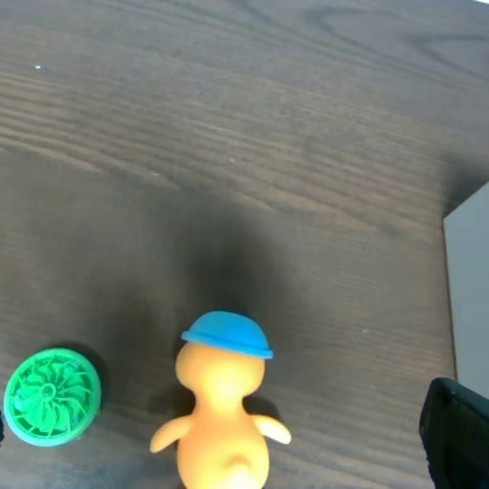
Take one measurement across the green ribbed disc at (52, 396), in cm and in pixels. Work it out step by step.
Actual size ≈ 5.2 cm
Edges: (52, 348), (52, 446)
Size in pixels = 446 - 348 = 98 px
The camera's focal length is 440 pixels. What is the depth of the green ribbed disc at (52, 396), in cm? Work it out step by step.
Distance = focal length · actual size / size in pixels = 440 · 5.2 / 98 = 23.3 cm
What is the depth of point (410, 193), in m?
0.37
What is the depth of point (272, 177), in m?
0.36
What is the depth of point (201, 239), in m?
0.33
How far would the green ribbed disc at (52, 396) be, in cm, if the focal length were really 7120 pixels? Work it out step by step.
Distance = focal length · actual size / size in pixels = 7120 · 5.2 / 98 = 377.8 cm
